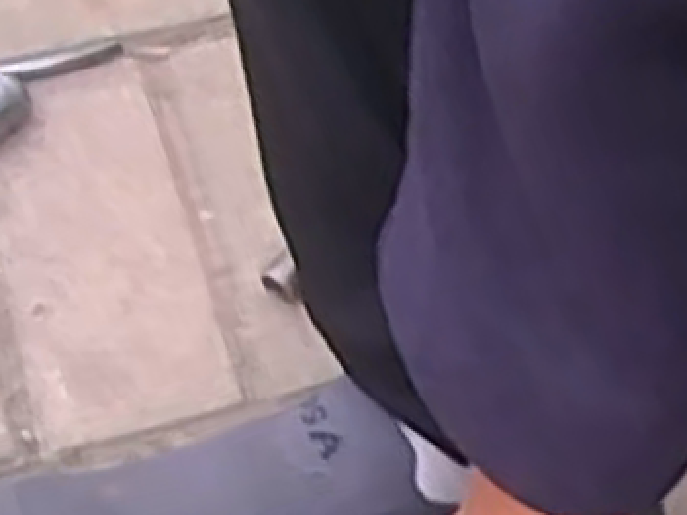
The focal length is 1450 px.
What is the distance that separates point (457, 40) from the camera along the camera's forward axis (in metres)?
0.342

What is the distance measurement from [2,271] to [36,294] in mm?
19

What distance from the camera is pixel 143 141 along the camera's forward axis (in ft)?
2.283

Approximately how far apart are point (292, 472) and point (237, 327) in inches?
5.85

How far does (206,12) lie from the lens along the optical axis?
0.734 m

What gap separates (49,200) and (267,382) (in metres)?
0.135

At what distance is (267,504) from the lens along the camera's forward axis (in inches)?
20.31

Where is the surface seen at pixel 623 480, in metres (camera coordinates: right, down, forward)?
(0.070, 0.056, 0.373)

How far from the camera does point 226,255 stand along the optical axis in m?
0.676

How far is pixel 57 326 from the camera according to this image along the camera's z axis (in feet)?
2.126

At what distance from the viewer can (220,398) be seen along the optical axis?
640 mm

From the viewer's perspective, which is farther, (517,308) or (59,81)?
(59,81)

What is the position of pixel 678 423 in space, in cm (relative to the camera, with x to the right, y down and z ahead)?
(8.1, 4.1, 36.2)

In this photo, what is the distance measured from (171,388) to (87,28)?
19.3 centimetres

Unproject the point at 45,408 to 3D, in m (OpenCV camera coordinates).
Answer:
(-0.131, 0.066, 0.629)

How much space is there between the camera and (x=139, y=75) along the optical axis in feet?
2.335

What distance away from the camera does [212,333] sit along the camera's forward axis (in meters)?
0.655

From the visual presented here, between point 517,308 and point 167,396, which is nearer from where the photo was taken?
point 517,308

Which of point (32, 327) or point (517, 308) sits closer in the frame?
point (517, 308)

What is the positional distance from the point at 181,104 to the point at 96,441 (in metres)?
0.178

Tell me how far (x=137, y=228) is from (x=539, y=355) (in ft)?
1.185
